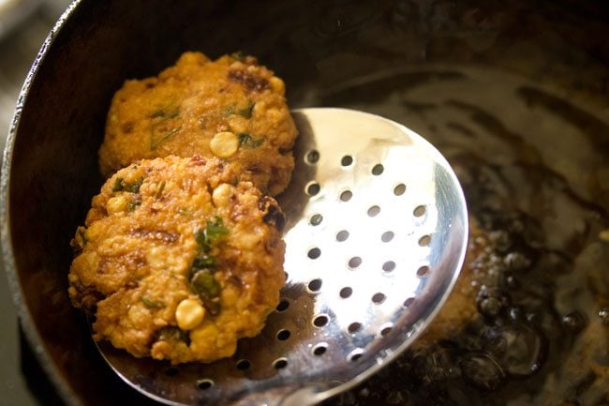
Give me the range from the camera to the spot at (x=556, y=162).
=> 334 mm
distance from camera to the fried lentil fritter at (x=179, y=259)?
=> 257 mm
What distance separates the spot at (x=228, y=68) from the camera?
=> 301 mm
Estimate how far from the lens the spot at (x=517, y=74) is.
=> 340 mm
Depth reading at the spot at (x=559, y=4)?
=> 311 mm
